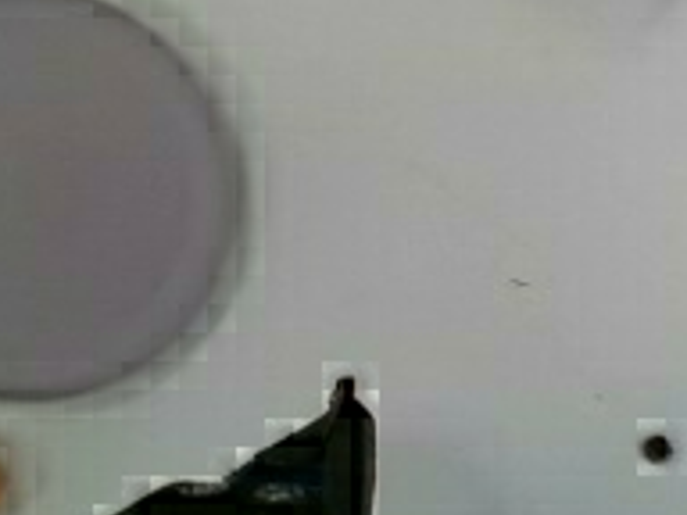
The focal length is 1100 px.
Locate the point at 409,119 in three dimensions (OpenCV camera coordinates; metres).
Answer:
(0.032, -0.067, 0.533)

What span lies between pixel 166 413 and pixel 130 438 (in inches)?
0.82

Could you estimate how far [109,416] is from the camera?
543 mm

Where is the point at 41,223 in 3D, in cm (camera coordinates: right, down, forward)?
(-14.4, -1.6, 53.6)

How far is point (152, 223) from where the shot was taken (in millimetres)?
534

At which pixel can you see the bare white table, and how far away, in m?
(531, 177), 0.532 m

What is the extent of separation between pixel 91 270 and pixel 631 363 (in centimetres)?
26.4

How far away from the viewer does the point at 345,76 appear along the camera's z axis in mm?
532

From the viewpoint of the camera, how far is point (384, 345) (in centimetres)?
53.5

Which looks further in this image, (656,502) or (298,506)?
(656,502)

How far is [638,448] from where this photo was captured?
529 mm

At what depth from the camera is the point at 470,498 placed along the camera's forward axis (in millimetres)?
531

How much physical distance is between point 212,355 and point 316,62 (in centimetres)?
15.1

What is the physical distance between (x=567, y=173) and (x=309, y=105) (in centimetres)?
13.0

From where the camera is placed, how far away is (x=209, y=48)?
53.3 centimetres

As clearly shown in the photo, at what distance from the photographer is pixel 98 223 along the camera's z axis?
535mm

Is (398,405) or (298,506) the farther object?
(398,405)
